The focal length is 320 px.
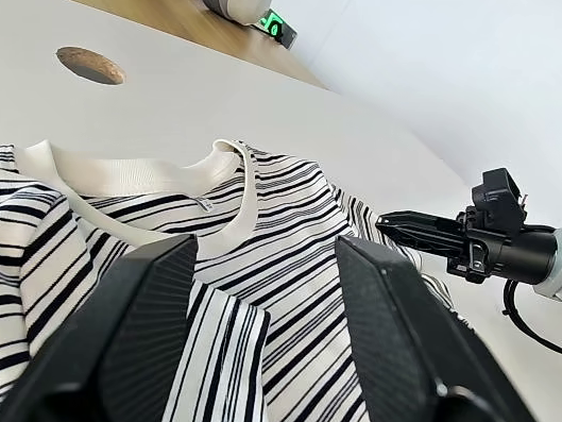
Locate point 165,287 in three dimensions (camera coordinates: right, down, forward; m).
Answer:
(-0.028, 0.018, 0.076)

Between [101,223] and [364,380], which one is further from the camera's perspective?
[101,223]

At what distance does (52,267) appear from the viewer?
0.401ft

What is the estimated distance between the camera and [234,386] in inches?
5.46

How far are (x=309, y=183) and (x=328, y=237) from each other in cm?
6.5

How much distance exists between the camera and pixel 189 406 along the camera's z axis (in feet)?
0.410

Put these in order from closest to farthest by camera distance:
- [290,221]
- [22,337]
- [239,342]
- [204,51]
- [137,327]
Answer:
[137,327] < [22,337] < [239,342] < [290,221] < [204,51]

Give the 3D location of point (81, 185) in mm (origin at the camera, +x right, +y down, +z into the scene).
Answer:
(-106, -13, 171)

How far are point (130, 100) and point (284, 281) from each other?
0.616 ft

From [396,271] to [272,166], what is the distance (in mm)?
240

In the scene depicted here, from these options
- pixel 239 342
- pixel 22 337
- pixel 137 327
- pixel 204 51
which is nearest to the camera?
pixel 137 327

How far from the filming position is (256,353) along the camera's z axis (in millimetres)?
154

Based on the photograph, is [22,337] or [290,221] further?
[290,221]

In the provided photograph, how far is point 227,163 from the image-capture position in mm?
246

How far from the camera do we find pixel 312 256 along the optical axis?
0.798 feet

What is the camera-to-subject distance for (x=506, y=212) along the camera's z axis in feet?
0.894

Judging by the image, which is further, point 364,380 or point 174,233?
point 174,233

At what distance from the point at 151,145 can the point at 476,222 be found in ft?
0.929

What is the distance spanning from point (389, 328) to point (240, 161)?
0.214 metres

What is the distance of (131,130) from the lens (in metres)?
0.234

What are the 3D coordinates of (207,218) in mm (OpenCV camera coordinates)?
(-48, 5, 207)

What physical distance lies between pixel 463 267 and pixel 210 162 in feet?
0.806

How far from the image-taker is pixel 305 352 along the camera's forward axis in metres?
0.178
